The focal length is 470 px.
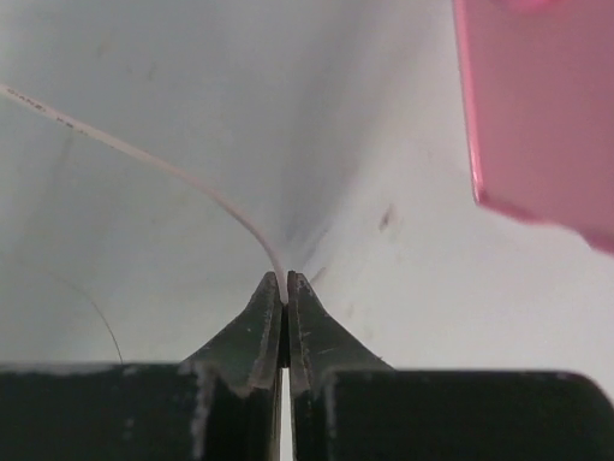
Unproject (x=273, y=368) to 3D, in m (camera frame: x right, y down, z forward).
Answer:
(-0.006, 0.023, 0.077)

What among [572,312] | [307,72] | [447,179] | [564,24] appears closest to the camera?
[564,24]

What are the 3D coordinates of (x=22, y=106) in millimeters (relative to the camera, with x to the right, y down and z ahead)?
(-80, -35, 128)

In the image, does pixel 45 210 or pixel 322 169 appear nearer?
pixel 45 210

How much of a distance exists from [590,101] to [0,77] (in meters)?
0.163

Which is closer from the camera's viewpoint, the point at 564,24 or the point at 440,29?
the point at 564,24

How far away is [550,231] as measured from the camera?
7.82 inches

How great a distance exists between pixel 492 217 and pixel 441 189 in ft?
0.088

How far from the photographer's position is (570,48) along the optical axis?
0.131 metres

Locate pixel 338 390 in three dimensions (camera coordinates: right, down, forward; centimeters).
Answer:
(0.2, 1.1, 3.4)

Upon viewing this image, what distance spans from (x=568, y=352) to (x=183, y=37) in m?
0.211

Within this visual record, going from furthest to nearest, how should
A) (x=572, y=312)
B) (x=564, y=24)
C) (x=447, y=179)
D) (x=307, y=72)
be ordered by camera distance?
(x=572, y=312) → (x=447, y=179) → (x=307, y=72) → (x=564, y=24)

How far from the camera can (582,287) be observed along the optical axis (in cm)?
21.2

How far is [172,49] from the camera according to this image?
136 mm

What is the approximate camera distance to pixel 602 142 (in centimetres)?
13.2

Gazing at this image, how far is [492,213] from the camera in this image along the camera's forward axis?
0.612 ft

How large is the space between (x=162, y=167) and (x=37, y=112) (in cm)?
3.8

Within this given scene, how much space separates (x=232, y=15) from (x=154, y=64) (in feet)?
0.090

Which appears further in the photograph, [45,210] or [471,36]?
[471,36]

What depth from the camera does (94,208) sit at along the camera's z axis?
14.1cm

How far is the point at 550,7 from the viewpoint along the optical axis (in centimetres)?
13.1

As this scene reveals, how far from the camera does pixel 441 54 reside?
0.533ft
